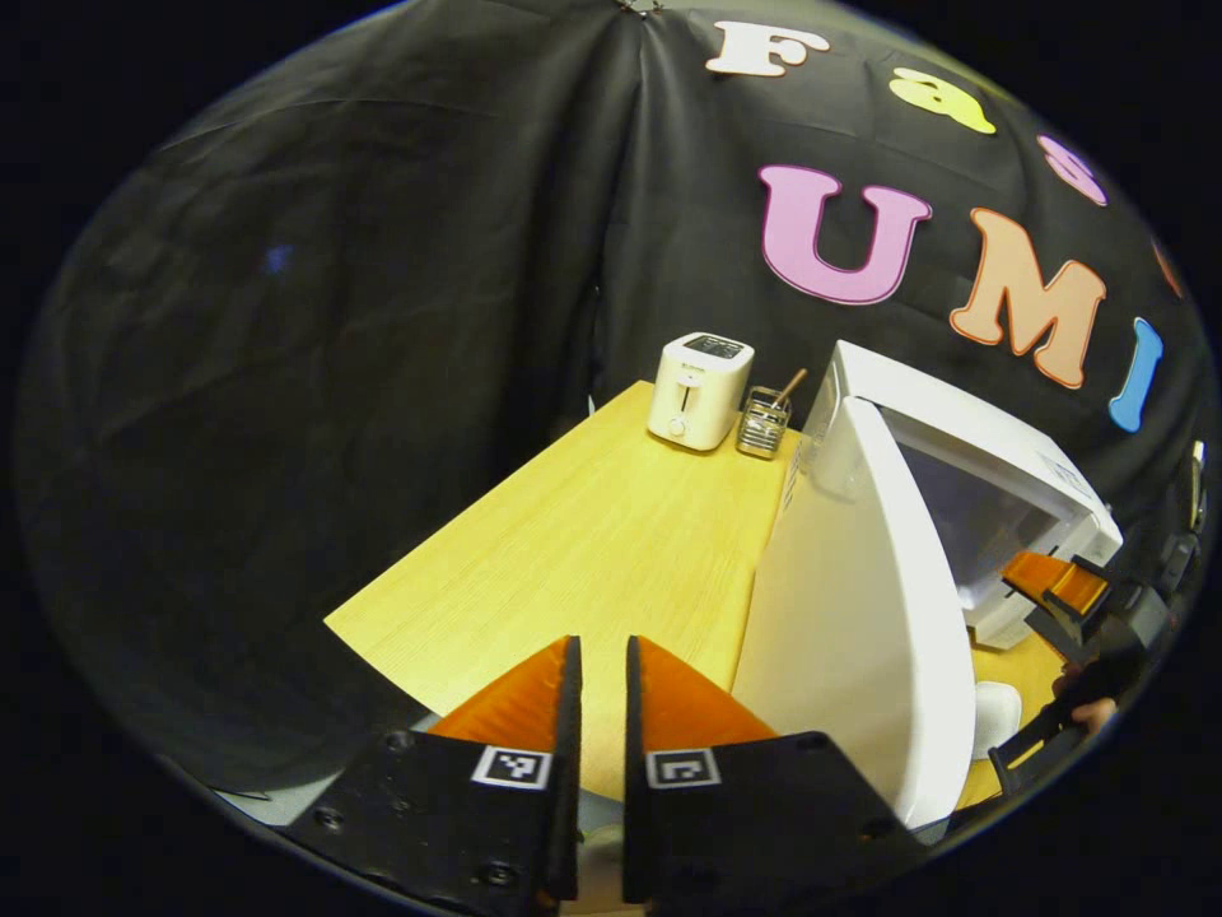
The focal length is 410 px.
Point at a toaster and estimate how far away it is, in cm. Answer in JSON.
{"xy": [699, 391], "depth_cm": 55.4}
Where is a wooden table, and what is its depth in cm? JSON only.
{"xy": [572, 549], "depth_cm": 39.8}
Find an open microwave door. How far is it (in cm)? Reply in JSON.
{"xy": [861, 637], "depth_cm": 13.0}
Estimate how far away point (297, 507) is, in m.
0.387
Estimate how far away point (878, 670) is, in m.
0.103
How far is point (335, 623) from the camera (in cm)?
26.8
